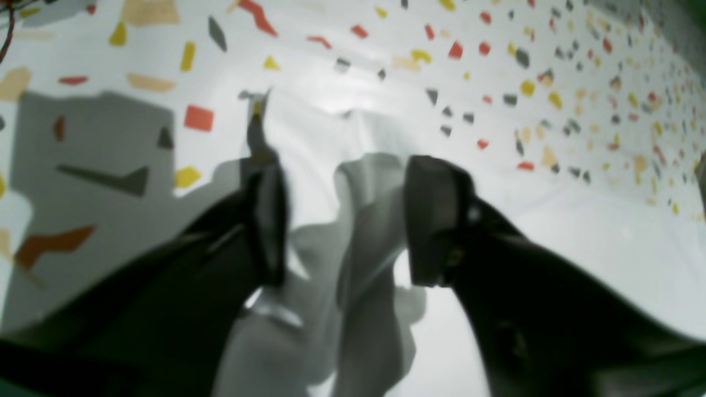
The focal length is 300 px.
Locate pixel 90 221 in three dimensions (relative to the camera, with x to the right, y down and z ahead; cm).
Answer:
(-7.9, 0.6, 8.7)

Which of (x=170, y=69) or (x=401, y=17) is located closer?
(x=170, y=69)

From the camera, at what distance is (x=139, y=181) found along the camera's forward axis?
94mm

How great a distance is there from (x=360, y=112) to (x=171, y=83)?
7.3 centimetres

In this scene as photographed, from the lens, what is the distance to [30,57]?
9.0cm

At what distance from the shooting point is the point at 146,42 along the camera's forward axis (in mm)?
104

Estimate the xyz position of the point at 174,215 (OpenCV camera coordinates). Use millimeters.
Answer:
(-60, 4, 96)

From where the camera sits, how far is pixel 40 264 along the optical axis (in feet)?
0.265

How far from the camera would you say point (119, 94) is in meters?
0.097

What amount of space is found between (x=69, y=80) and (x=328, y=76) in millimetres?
89

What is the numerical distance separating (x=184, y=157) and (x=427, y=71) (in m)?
0.121

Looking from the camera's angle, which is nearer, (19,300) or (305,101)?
(19,300)

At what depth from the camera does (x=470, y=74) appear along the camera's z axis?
0.167m

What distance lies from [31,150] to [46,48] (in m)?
0.035

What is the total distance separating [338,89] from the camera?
0.133 metres

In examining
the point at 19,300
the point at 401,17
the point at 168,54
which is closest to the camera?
the point at 19,300

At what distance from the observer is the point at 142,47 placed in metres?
0.103

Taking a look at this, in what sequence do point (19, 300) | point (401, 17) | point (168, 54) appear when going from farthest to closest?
point (401, 17) → point (168, 54) → point (19, 300)

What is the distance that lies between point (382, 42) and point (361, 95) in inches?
1.34

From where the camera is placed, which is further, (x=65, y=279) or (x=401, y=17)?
(x=401, y=17)

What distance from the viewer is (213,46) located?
11.4 centimetres

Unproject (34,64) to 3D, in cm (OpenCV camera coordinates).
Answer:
(-10.0, -4.3, 9.0)

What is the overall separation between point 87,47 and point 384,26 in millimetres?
121
